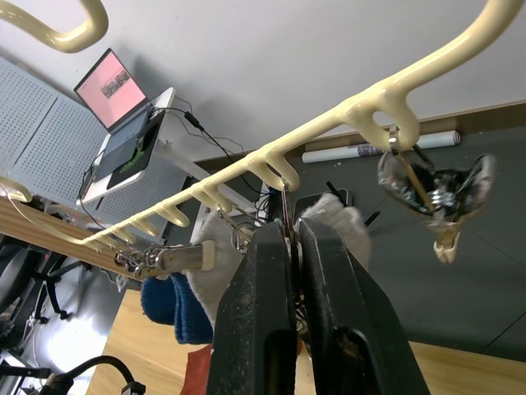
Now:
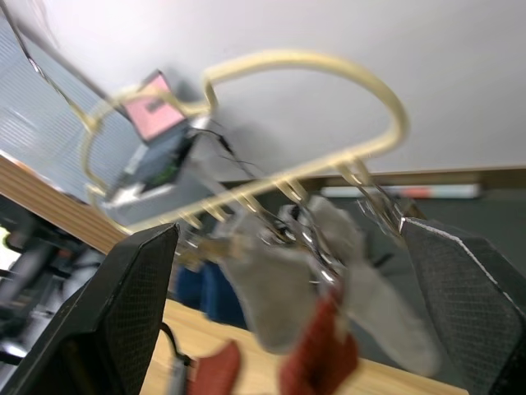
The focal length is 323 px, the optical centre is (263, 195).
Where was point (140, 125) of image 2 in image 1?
[98, 112]
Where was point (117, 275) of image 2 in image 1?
on the gripper
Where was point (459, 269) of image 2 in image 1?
on the gripper
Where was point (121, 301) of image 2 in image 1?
on the gripper
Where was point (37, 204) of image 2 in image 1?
out of view
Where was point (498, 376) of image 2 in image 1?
on the gripper
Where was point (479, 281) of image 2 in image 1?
on the gripper
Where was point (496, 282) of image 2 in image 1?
on the gripper
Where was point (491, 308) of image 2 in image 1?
on the gripper
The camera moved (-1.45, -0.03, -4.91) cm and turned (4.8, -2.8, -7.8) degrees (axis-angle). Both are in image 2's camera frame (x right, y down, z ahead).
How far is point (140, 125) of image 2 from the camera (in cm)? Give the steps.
Same point in image 1: (98, 112)
Lens distortion: small
With the camera's turn undone = (98, 112) rotated by (-4.8, 2.8, 7.8) degrees = (131, 122)
Shift in x = 131 - 140 = -9 px, too small to triangulate
Depth by eye ≈ 137.3 cm
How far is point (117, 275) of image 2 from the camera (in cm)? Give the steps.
Same point in image 1: it moves with the camera, so can't triangulate
Depth by eye ≈ 6.8 cm
